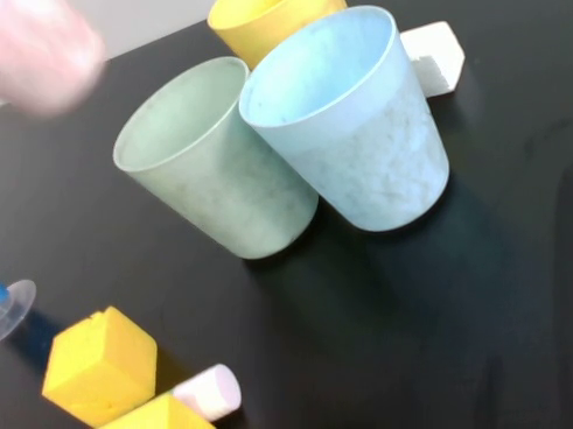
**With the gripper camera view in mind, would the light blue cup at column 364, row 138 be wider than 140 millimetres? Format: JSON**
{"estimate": false}

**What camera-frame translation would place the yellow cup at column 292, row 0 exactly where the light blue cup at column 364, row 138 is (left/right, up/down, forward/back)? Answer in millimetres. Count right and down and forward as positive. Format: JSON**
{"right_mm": 38, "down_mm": 76, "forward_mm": -103}

